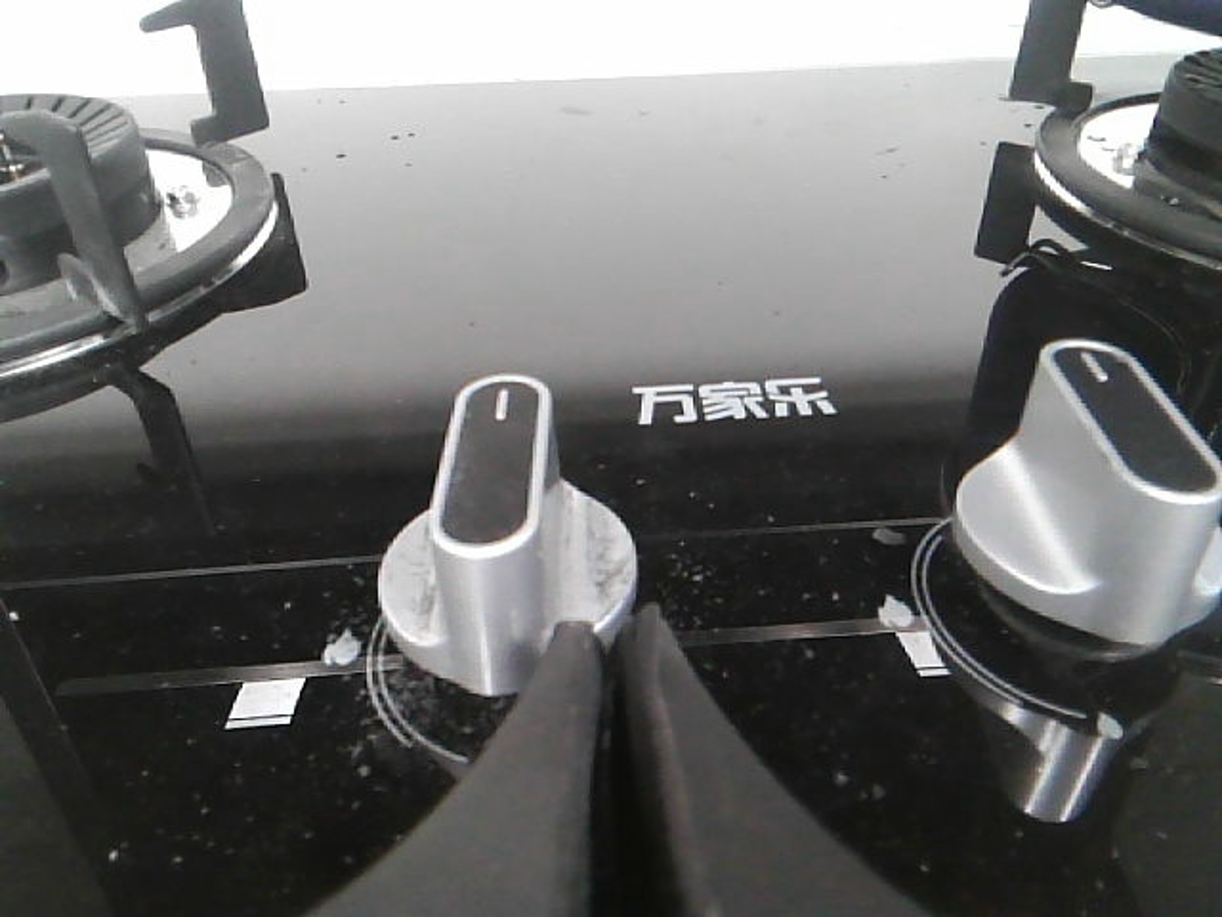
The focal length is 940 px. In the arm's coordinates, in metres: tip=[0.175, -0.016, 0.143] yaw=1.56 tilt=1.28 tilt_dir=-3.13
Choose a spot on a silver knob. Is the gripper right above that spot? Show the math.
Silver knob: pixel (501, 545)
Where the gripper would land: (617, 840)
Error right in the picture: about -0.014 m
Error up in the picture: about 0.019 m
Picture right, in the arm's axes = (cos(yaw), sin(yaw)) = (cos(1.56), sin(1.56)) = (0.011, 1.000)
Picture up, in the arm's axes = (-sin(yaw), cos(yaw)) = (-1.000, 0.011)
Move = error right * picture right + error up * picture up = -0.014 * (0.011, 1.000) + 0.019 * (-1.000, 0.011) = (-0.019, -0.014) m
New position = tip + move = (0.175, -0.016) + (-0.019, -0.014) = (0.156, -0.030) m
Distance to move = sqrt((-0.019)^2 + (-0.014)^2) = 0.024 m
Lined up (within 0.02 m)? 0.024 >= 0.02, so no
